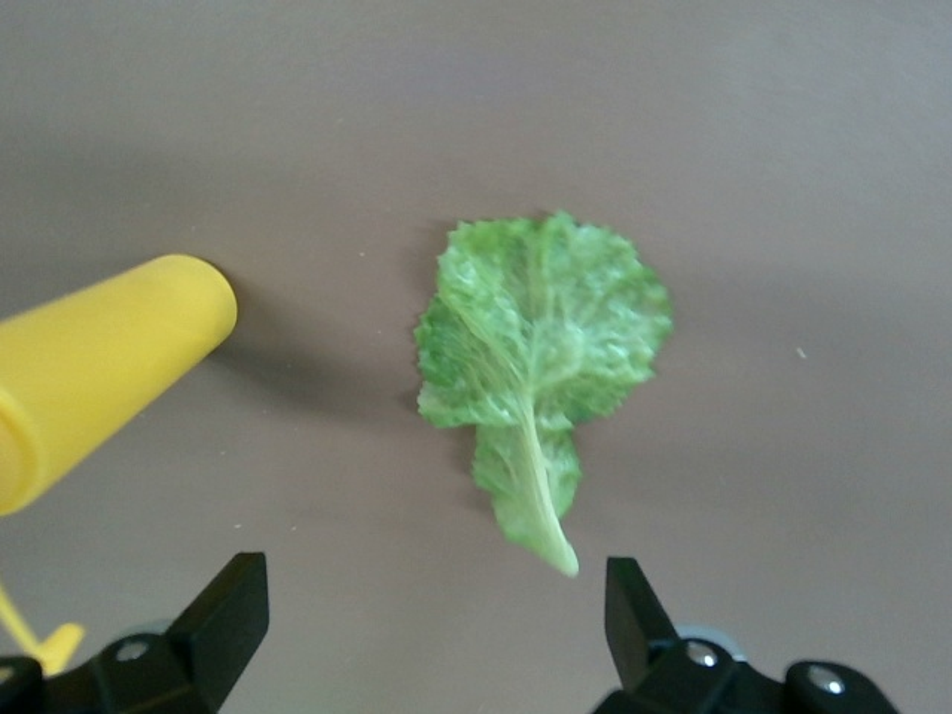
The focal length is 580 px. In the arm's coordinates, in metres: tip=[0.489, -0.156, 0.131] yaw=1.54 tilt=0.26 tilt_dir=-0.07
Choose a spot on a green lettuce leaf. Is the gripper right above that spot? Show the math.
Green lettuce leaf: pixel (546, 320)
Spot straight below the gripper: (457, 388)
Error right in the image ≈ 0.041 m
Error up in the image ≈ 0.036 m
Image right, in the arm's axes = (cos(yaw), sin(yaw)) = (cos(1.54), sin(1.54)) = (0.031, 1.000)
Image up, in the arm's axes = (-sin(yaw), cos(yaw)) = (-1.000, 0.031)
Move = error right × image right + error up × image up = 0.041 × (0.031, 1.000) + 0.036 × (-1.000, 0.031) = (-0.035, 0.042) m
Target = tip + move = (0.489, -0.156) + (-0.035, 0.042) = (0.454, -0.114) m
Distance to move = √((-0.035)² + 0.042²) = 0.055 m
Lined up (within 0.02 m)? 0.055 ≥ 0.02, so no
